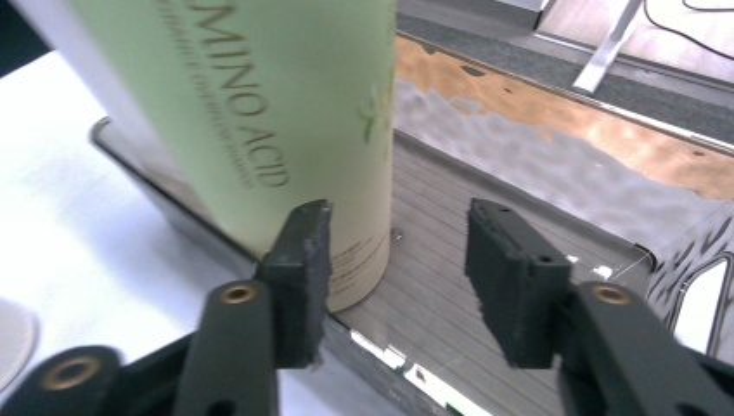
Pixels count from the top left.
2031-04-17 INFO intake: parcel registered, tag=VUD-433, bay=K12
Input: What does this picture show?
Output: A black two-fingered gripper is near a pale green container with printed lettering, standing in a grey ridged tray on a white surface.
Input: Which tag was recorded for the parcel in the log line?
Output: The parcel's tag was VUD-433.
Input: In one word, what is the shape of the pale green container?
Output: Cylindrical
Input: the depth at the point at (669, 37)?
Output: 136.3 centimetres.
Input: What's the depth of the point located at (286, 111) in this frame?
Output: 8.8 centimetres.
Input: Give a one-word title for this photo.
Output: Gripper
